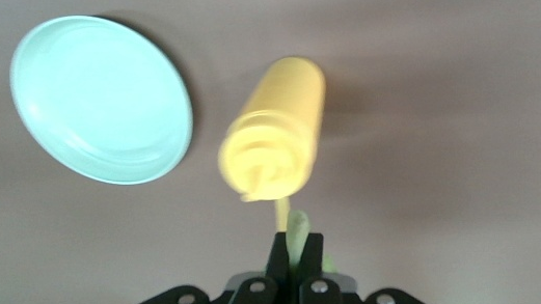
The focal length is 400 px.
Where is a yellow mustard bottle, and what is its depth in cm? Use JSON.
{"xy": [273, 137], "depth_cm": 27.3}
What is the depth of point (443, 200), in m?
0.48
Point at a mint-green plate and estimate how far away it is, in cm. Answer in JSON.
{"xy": [103, 100], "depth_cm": 45.6}
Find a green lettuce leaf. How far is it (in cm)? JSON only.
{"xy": [297, 232], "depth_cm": 15.2}
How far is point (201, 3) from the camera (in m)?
0.41
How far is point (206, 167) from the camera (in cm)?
48.9
